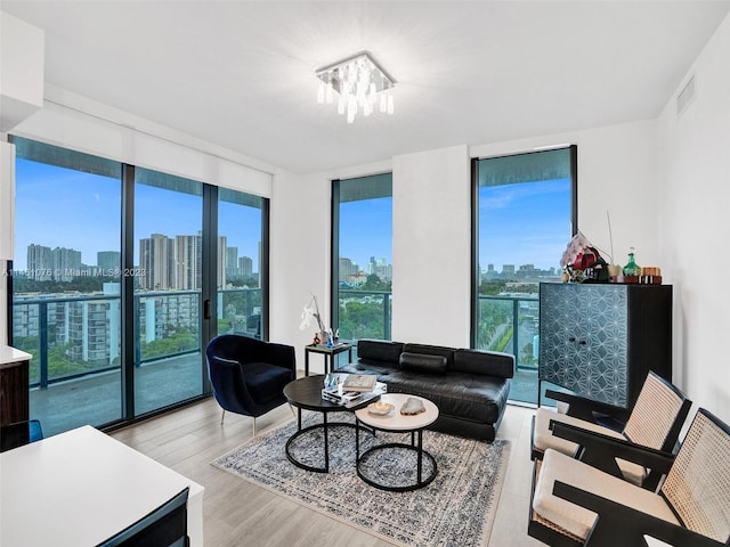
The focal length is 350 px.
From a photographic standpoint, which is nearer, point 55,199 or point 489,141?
point 55,199

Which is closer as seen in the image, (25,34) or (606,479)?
(606,479)

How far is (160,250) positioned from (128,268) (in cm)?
39

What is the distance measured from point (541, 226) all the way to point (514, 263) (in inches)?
19.0

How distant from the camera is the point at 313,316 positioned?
4.39 meters

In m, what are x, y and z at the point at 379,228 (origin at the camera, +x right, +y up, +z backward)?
(0.19, 0.61, -4.76)

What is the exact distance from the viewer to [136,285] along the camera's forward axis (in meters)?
3.40

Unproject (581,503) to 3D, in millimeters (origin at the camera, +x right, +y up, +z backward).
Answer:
(766, -814, -1235)

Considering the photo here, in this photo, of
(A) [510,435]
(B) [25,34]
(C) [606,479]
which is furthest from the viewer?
(A) [510,435]

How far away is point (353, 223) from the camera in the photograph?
4.97 metres

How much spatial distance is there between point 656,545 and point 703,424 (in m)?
0.58

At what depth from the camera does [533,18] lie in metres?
1.94

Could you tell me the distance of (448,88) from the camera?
2.67 metres

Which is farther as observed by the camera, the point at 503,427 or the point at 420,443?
the point at 503,427

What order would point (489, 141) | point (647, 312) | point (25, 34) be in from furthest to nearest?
point (489, 141), point (647, 312), point (25, 34)

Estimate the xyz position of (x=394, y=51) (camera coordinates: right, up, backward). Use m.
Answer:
(0.19, 1.42, -2.23)

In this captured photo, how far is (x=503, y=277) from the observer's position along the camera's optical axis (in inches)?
156

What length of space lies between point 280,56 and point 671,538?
9.85 feet

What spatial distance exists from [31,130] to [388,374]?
3.62m

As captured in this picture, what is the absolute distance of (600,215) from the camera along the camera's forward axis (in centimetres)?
342

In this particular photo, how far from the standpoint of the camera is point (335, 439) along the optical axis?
2998 mm

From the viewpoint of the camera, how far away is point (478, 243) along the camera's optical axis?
4.08 meters

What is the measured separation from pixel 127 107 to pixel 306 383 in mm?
2852
